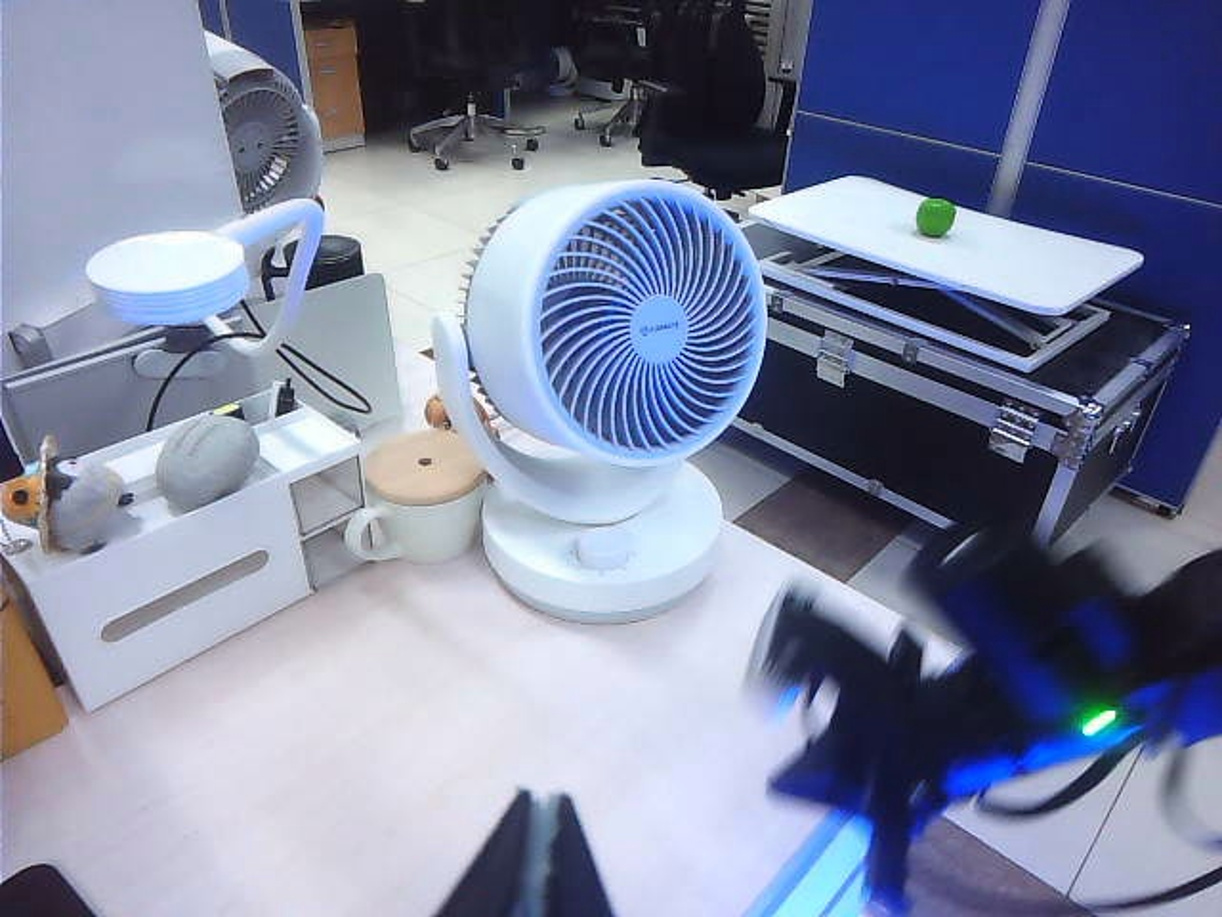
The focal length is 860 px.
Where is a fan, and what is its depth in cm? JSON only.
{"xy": [613, 335], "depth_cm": 57.9}
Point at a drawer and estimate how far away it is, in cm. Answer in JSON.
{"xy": [333, 39], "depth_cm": 420.1}
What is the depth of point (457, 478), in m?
0.714
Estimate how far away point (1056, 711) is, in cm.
37.1
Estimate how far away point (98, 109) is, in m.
0.771
